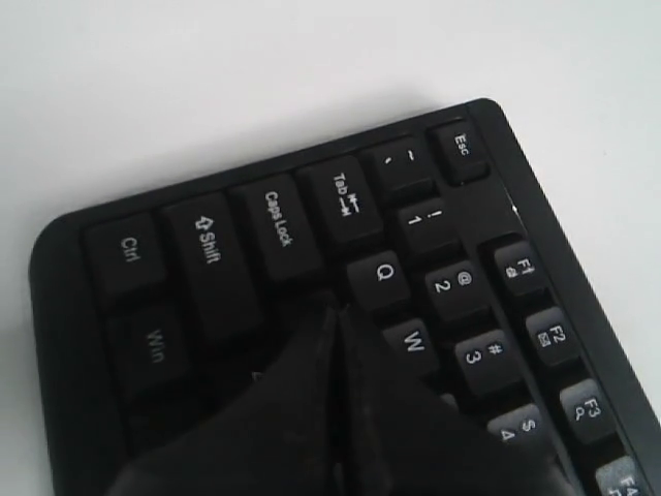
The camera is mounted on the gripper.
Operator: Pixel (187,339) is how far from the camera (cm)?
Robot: ~12.2cm.
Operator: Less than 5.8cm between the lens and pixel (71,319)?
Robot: No.
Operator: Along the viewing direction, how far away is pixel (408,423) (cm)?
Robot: ~6.8cm.
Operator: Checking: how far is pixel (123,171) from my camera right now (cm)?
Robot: ~14.9cm.
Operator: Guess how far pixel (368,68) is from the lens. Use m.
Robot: ~0.173m.
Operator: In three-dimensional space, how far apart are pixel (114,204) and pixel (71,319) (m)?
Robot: ~0.031m.
